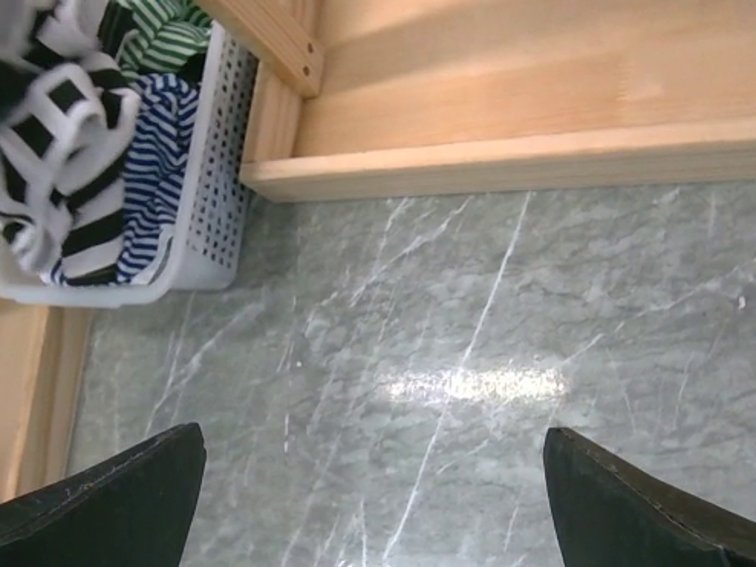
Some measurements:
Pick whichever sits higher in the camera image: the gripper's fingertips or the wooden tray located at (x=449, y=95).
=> The wooden tray located at (x=449, y=95)
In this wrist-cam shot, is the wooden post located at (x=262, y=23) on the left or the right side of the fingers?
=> Left
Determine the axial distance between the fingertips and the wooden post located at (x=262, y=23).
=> Around 0.426 metres
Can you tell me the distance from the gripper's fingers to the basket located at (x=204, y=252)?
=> Around 0.390 metres
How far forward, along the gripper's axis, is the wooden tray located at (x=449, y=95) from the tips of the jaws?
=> Around 0.389 metres
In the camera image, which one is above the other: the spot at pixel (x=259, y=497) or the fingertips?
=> The fingertips
